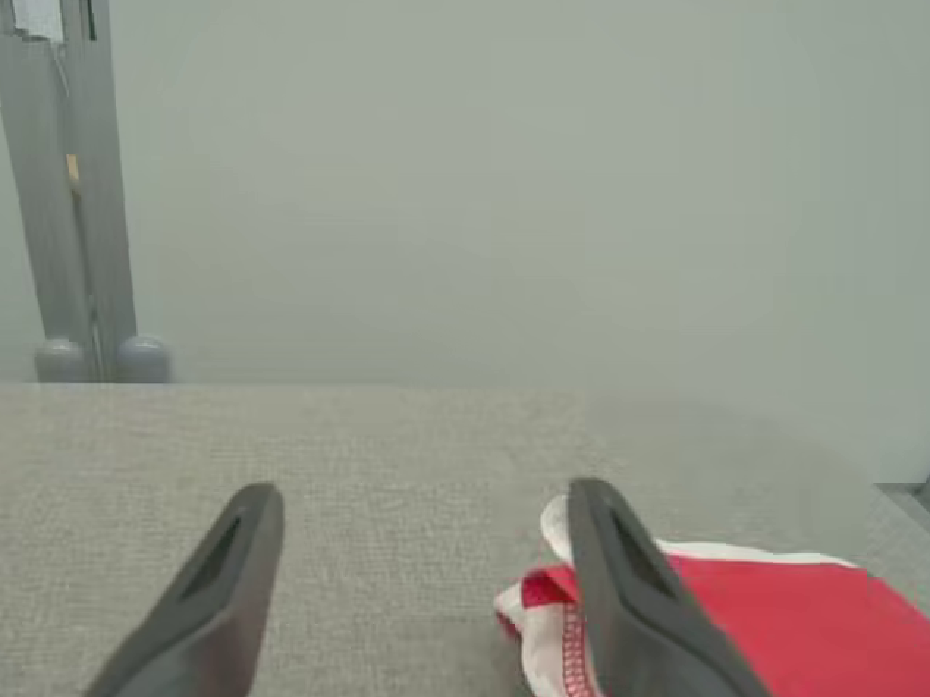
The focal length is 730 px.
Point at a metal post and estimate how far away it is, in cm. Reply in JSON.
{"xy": [59, 154], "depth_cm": 52.2}
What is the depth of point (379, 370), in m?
0.67
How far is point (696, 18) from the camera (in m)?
0.55
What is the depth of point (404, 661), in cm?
23.1
